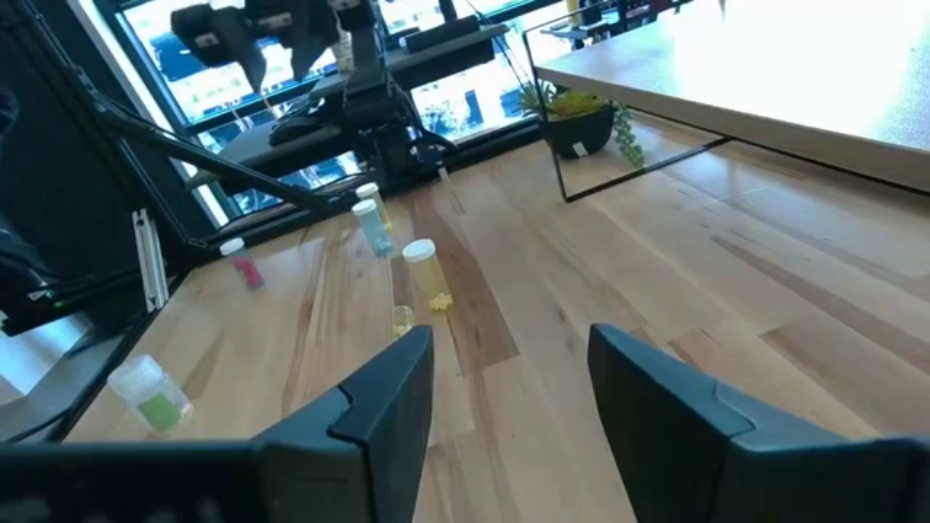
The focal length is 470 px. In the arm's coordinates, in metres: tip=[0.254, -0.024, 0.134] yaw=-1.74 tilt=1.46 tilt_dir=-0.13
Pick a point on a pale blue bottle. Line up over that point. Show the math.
Pale blue bottle: at (366, 208)
Where the gripper would land: below the picture
Error right in the picture ~ -0.165 m
Error up in the picture ~ 0.409 m
Picture right, in the arm's axes = (cos(yaw), sin(yaw)) = (cos(-1.74), sin(-1.74)) = (-0.168, -0.986)
Picture up, in the arm's axes = (-sin(yaw), cos(yaw)) = (0.986, -0.168)
Move = error right * picture right + error up * picture up = -0.165 * (-0.168, -0.986) + 0.409 * (0.986, -0.168) = (0.431, 0.094) m
New position = tip + move = (0.254, -0.024) + (0.431, 0.094) = (0.685, 0.070) m
Length of the move = sqrt(0.431**2 + 0.094**2) = 0.441 m
Lined up before the move (within 0.02 m)? 0.441 >= 0.02, so no
